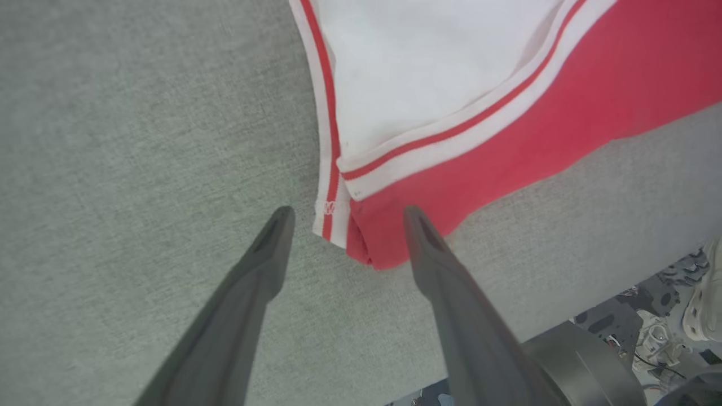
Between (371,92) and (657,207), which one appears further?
(657,207)

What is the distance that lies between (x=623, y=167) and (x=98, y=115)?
26.5 centimetres

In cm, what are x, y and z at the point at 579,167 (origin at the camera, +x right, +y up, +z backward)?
(12.0, 1.4, -14.9)

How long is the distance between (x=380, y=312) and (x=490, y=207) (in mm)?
82

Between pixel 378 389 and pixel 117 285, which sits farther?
pixel 378 389

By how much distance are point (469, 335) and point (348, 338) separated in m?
0.107

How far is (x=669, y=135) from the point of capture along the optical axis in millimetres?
159

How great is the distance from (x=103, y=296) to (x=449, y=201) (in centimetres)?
16.9

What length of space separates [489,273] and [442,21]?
0.436 feet

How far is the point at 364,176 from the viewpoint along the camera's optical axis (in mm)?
120

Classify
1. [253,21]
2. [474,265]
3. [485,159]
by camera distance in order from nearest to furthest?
[253,21] < [485,159] < [474,265]

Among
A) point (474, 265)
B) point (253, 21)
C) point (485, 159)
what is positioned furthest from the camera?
point (474, 265)

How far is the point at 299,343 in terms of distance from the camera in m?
0.145

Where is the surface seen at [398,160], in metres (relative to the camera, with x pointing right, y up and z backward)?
(0.016, 0.014, -0.120)

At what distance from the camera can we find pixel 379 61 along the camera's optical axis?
11.6cm

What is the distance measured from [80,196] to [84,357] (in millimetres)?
84

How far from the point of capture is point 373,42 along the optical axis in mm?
114

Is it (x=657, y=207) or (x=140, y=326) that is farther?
(x=657, y=207)

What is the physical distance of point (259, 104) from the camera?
0.115m

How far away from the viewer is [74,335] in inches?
4.85

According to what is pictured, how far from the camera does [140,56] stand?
0.106 meters

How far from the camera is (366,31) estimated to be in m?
0.113

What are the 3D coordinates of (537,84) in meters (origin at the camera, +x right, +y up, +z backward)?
(0.080, 0.049, -0.123)
